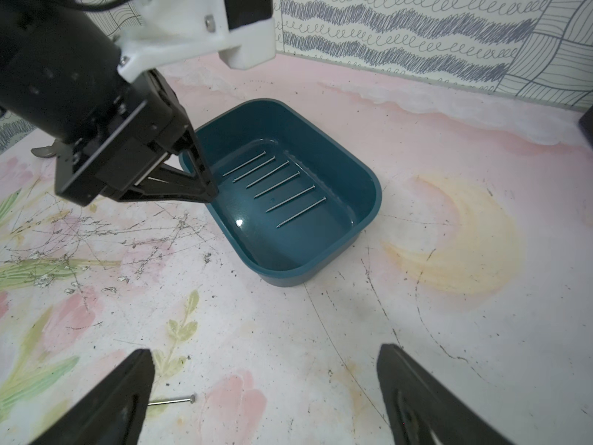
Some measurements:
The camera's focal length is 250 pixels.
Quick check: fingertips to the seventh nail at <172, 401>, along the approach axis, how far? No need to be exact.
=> 8 centimeters more.
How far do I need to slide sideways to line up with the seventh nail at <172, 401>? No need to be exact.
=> 9 centimeters to the left, approximately.
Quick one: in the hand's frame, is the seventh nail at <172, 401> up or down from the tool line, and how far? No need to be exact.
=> Move 17 centimeters down.
